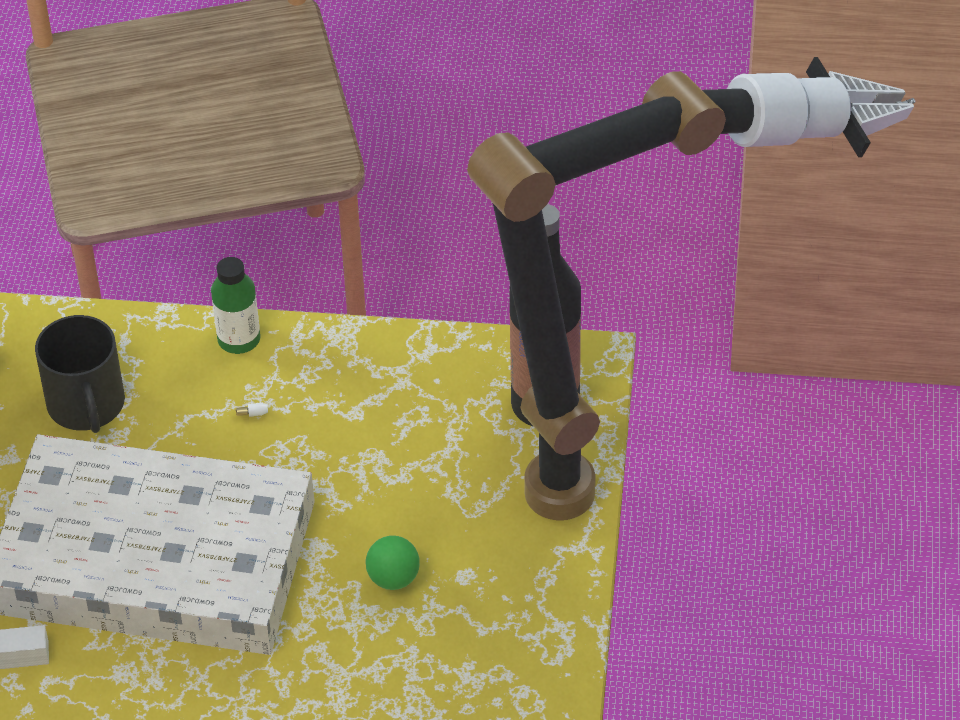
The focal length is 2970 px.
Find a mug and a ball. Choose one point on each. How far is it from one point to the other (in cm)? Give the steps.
Mug: at (80, 372), depth ~ 331.5 cm
Ball: at (392, 562), depth ~ 307.7 cm
Difference across the image ~ 40.6 cm
Depth difference = 331.5 - 307.7 = 23.8 cm
Straight-line distance = sqrt(difference across the image**2 + depth difference**2) = sqrt(40.6**2 + 23.8**2) = 47.1 cm
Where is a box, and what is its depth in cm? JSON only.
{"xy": [153, 543], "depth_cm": 309.6}
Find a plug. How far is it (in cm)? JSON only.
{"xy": [252, 410], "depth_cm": 326.4}
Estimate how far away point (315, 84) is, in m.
4.306
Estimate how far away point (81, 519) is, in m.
3.119
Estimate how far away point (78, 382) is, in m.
3.204
